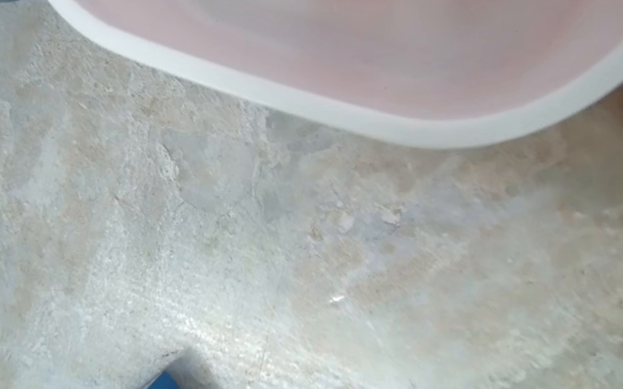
Prompt: Based on this photo, what's the distance between pixel [18, 185] and pixel [400, 52], in centimeters?
Response: approx. 17.0 centimeters

Prompt: What's the range from the camera to pixel [67, 294], in centimeters?
Response: approx. 20.7 centimeters

Prompt: Depth to pixel [414, 109], please. Use centimeters.
Response: approx. 11.4 centimeters

Prompt: What distance separates pixel [400, 52] from the camera, in centimeters?
Response: approx. 16.7 centimeters

Prompt: From the viewpoint of this shot, is pixel [248, 375] under 10 centimeters away?
Response: no

